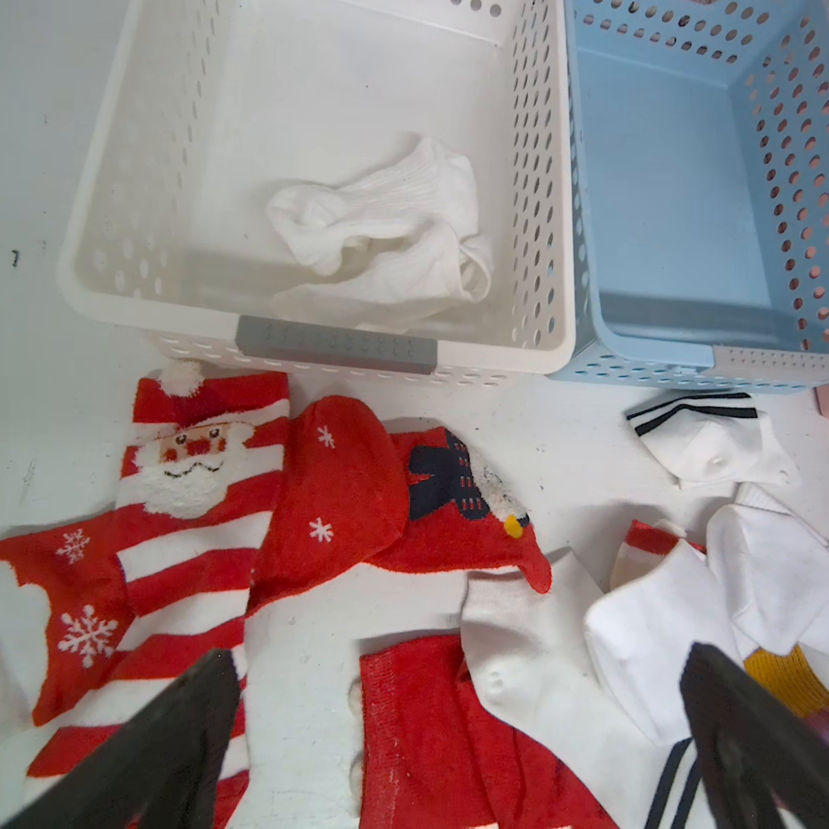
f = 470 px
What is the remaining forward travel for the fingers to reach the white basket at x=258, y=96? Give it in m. About 0.288m
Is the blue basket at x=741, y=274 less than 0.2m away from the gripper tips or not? No
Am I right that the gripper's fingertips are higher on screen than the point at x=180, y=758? Yes
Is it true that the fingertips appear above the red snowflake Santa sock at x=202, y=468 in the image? No
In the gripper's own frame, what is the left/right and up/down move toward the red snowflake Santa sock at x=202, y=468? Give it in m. Left by 0.121m, then down by 0.032m
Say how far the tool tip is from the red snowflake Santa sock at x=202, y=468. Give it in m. About 0.172m
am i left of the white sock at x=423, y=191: No
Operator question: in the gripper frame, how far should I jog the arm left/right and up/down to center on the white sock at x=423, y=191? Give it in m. Left by 0.023m, then up by 0.071m
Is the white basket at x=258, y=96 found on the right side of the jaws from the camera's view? No
